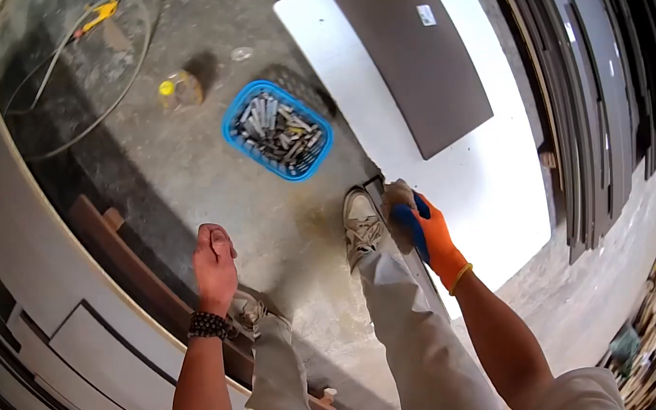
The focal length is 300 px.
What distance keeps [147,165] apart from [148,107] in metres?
0.168

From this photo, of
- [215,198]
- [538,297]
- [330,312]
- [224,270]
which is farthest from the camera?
[538,297]

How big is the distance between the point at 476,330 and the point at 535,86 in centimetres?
97.3

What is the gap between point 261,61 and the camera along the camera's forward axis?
72.1cm

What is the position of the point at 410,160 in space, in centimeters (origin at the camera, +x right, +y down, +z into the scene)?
(22.3, -12.1, 76.9)

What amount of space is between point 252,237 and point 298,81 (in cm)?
47.2

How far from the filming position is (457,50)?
0.695 metres

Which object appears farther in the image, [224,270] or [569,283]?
[569,283]

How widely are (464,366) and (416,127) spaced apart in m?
0.584

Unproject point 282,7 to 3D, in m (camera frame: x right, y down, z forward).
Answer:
(-0.110, -0.479, 0.590)

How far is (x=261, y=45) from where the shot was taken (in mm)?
709

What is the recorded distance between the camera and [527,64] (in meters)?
0.817

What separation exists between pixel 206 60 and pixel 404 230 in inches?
26.53

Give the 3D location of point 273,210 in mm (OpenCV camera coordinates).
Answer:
(-158, 15, 844)

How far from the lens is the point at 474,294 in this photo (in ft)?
1.307

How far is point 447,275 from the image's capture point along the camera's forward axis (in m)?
0.454

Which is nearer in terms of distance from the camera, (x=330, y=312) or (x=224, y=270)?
(x=224, y=270)

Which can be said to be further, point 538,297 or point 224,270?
point 538,297

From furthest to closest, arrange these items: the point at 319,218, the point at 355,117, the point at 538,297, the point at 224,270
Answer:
the point at 538,297 > the point at 319,218 > the point at 355,117 > the point at 224,270

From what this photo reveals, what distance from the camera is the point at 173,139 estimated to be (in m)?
0.728

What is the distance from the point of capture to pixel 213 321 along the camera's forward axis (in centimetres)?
38.0

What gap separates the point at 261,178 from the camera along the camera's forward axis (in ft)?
2.652

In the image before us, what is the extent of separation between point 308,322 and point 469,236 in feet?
2.056
